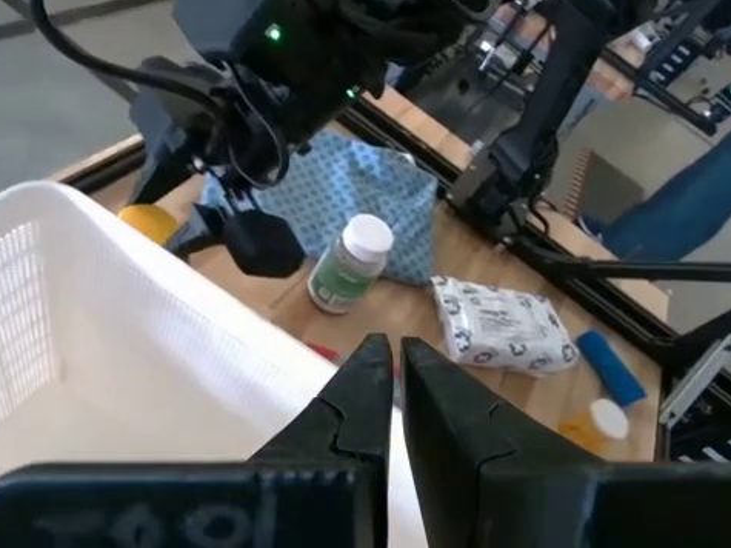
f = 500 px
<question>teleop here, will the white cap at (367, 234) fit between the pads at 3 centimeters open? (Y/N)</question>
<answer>N</answer>
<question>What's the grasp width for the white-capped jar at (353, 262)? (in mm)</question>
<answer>58 millimeters</answer>
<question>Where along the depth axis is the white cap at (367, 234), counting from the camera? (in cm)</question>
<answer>50.4 centimeters</answer>
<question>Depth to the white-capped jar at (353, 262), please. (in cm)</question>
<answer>50.4 centimeters</answer>
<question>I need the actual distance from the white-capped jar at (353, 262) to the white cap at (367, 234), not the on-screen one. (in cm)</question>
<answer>3.1 centimeters</answer>
